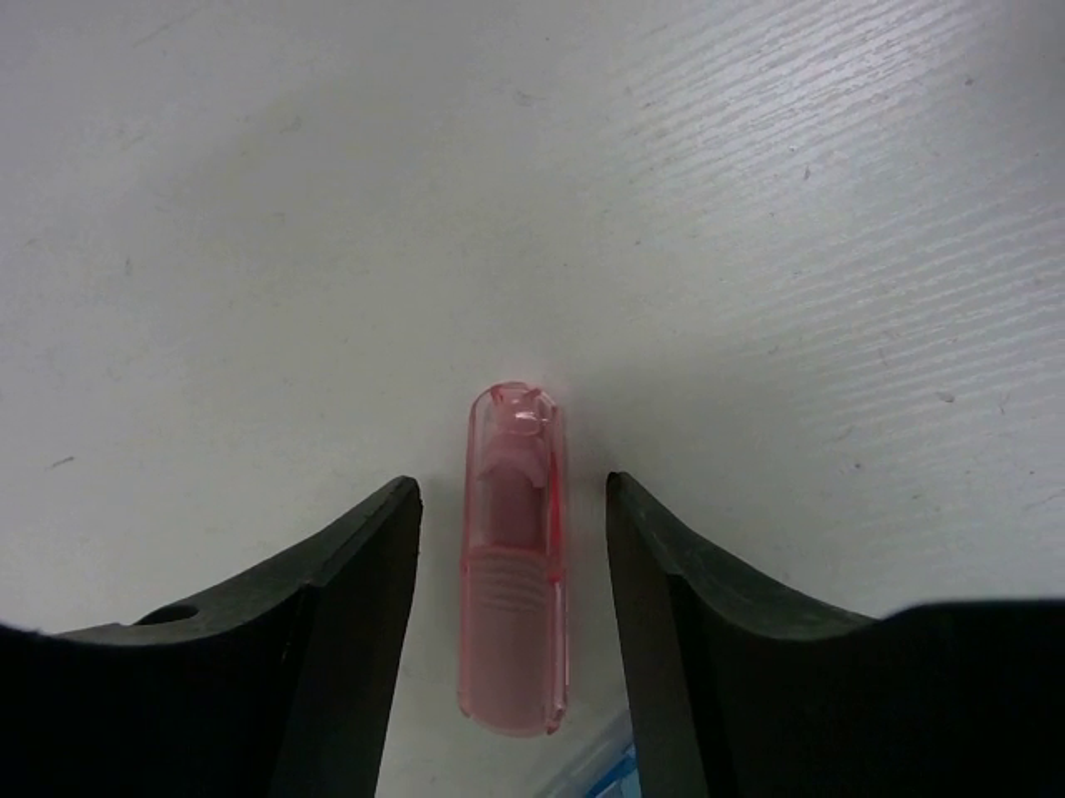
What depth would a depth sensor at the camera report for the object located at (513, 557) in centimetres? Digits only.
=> 15
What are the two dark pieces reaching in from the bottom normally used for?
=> They are used for gripping and picking up objects.
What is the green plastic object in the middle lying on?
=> It's pink, not green, and it's on a pale surface.
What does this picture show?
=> A small see-through pink plastic object lies on a pale surface between two dark gripper jaws, with part of a clear and blue item at the bottom edge.
